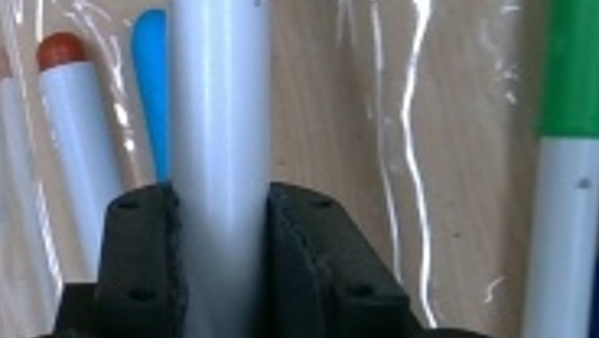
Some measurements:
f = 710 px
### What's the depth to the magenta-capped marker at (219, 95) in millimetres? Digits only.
98

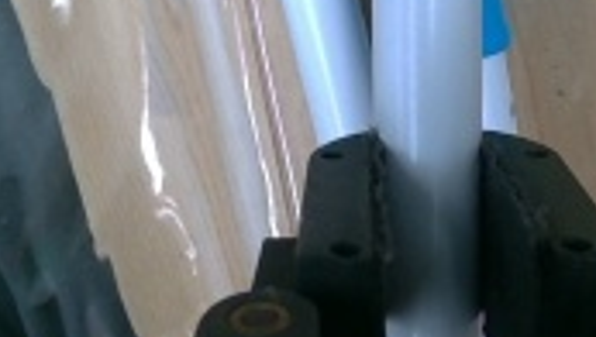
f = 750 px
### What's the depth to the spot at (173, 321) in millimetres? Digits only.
197

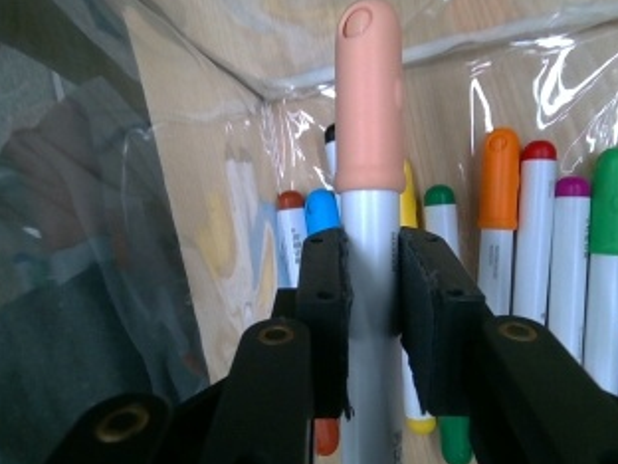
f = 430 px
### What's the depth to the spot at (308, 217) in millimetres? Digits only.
213

